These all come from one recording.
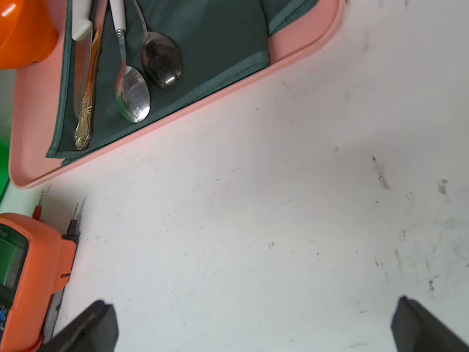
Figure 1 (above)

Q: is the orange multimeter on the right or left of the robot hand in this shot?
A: left
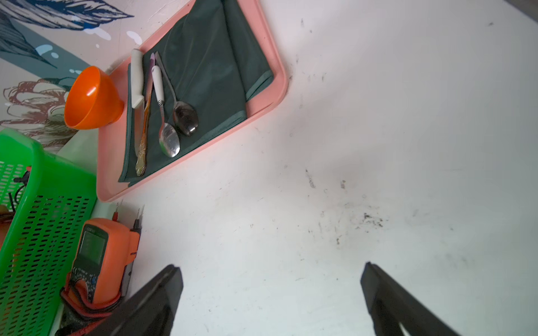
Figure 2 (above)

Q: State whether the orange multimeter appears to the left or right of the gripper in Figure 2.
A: left
